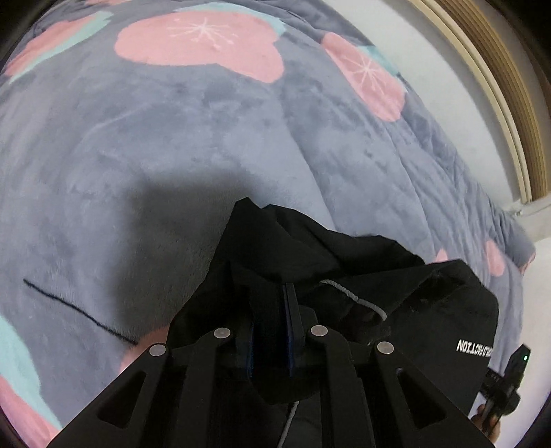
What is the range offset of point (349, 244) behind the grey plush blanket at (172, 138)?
About 3.3 centimetres
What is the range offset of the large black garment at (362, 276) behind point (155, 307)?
About 3.3 centimetres
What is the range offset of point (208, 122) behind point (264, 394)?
About 5.3 centimetres
